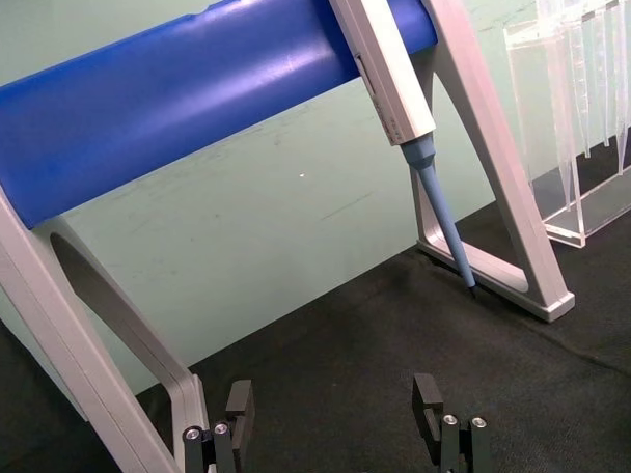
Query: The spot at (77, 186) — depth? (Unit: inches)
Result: The camera is 8.6 inches from the spot at (77, 186).
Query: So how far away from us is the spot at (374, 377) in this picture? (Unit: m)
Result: Depth: 0.314 metres.
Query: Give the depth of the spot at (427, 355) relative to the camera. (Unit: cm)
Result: It's about 31.1 centimetres away.
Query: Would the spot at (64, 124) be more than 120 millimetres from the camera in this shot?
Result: Yes.
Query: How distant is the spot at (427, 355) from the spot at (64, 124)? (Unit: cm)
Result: That's roughly 28.1 centimetres.
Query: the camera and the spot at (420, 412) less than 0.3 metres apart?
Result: Yes.
